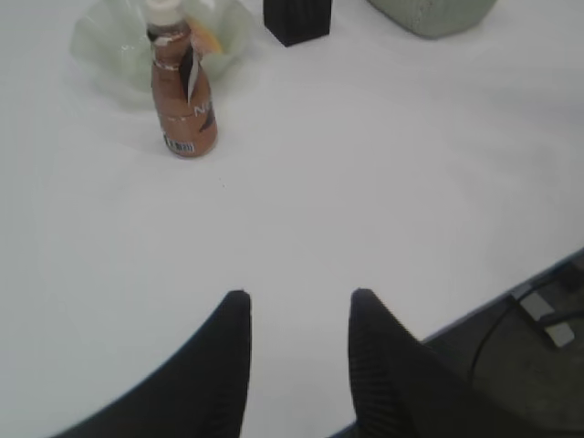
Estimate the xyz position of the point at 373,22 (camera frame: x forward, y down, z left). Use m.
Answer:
(0.681, -0.274, -0.121)

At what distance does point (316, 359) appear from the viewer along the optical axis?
0.36 m

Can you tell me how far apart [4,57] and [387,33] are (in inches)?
21.16

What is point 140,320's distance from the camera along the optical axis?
38.0cm

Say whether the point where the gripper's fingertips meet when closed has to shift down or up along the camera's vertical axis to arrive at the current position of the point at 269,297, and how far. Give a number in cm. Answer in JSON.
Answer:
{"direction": "down", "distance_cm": 5.1}

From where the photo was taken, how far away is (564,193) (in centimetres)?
46.8

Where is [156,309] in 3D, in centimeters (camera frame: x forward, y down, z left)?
(38.6, 9.1, 11.7)

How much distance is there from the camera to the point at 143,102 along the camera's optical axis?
55.7 cm

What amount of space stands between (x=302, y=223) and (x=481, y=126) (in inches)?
10.05

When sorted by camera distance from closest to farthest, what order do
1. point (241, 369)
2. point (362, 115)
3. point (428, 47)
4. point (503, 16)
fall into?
point (241, 369) → point (362, 115) → point (428, 47) → point (503, 16)

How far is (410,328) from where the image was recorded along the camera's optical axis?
377mm

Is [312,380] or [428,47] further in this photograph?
[428,47]

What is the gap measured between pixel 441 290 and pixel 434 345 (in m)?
0.05

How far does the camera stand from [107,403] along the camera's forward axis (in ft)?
1.11

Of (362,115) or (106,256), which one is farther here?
(362,115)

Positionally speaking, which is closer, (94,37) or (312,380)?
(312,380)

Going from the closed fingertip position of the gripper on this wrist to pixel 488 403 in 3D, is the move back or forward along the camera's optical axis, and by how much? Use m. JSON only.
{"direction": "back", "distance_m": 0.051}

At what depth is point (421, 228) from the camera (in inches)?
17.31

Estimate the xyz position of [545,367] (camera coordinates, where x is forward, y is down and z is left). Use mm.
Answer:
(1216, 439, -676)

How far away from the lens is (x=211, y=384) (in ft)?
0.25

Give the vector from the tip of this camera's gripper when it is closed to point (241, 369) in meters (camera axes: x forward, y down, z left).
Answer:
(-0.018, 0.006, 0.014)

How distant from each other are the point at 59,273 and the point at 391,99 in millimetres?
415

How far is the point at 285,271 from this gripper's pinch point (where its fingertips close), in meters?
0.29

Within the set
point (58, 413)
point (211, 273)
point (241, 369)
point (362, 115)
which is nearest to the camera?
point (241, 369)

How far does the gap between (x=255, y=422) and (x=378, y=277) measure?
0.16 metres

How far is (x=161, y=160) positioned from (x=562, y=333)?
1.24 meters

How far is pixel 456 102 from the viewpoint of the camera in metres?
0.56
